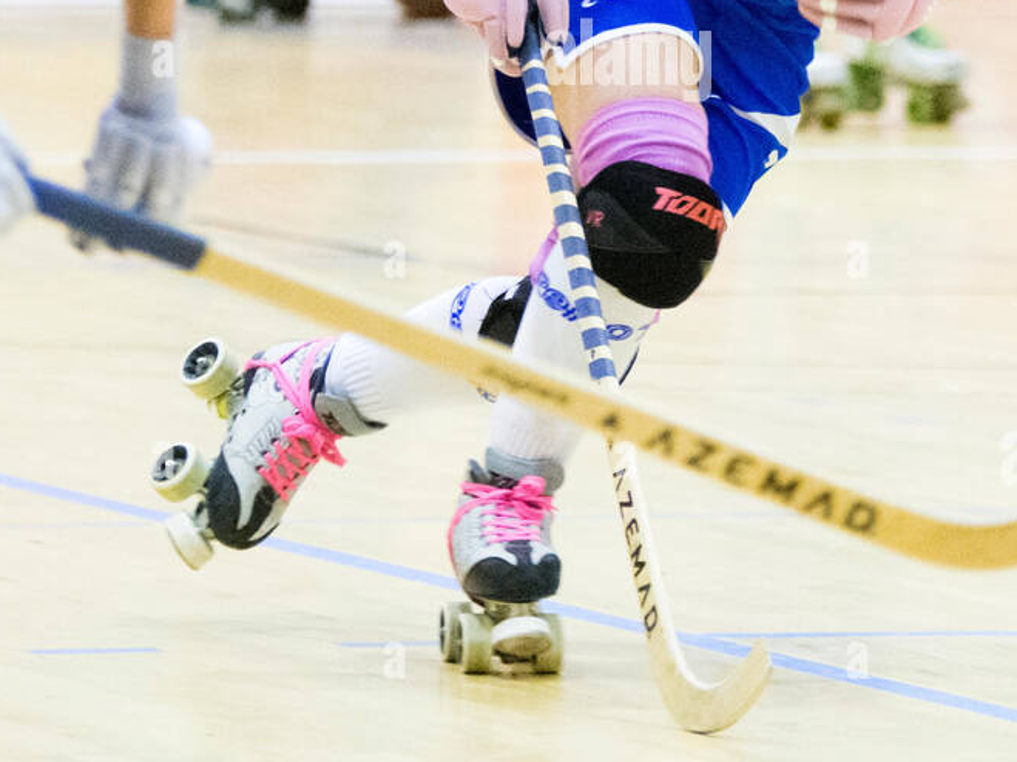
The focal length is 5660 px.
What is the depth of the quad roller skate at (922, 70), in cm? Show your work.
Opposite edges: (925, 28), (925, 125)
Real size ≈ 26.7 cm
Size in the image = 125 - 28 = 97 px
Distance = focal length * real size / size in the image = 5660 * 26.7 / 97 = 1558.0 cm
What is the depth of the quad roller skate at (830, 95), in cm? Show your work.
Opposite edges: (837, 52), (821, 128)
Real size ≈ 20.9 cm
Size in the image = sqrt((837 - 821)^2 + (128 - 52)^2) = 78 px
Distance = focal length * real size / size in the image = 5660 * 20.9 / 78 = 1516.6 cm
